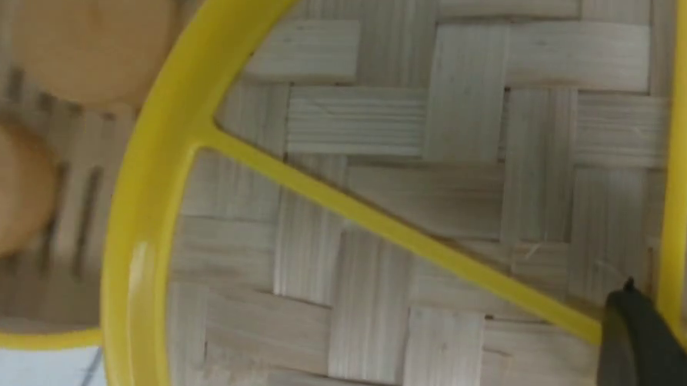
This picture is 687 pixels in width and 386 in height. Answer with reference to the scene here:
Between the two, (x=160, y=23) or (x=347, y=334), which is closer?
(x=347, y=334)

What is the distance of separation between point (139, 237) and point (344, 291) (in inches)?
2.01

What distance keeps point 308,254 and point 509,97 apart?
0.06m

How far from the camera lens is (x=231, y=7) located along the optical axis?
168 mm

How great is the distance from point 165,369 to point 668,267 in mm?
117

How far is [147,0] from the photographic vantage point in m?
0.29

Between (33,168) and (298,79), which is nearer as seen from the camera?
(298,79)

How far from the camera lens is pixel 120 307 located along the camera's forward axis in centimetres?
17.0

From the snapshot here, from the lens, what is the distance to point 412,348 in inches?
6.15

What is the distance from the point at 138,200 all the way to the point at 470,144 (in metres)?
0.08

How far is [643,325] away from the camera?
3.91 inches

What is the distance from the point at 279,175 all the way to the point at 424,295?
44mm

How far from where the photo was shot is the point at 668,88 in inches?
5.78

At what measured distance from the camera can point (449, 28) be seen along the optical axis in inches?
6.30

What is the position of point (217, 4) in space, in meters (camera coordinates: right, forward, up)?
(-0.030, 0.168, 0.045)

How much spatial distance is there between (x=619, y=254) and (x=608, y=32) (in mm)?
49

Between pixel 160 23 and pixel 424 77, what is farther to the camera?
pixel 160 23

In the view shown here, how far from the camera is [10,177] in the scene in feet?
0.93

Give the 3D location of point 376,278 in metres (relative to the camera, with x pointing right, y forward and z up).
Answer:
(0.008, 0.160, -0.020)

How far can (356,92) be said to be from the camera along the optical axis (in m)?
0.17

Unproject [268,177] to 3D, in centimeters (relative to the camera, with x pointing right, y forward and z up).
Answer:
(-1.8, 16.8, 0.4)
